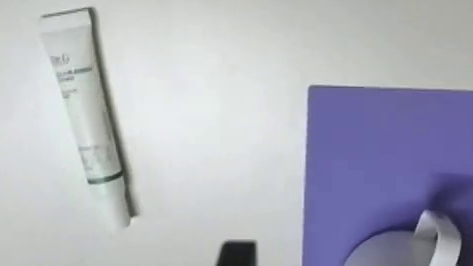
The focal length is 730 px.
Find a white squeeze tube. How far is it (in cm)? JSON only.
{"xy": [64, 27], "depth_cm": 45.9}
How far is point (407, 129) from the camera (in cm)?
48.1
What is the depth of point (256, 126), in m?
0.483
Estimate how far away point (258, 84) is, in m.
0.474
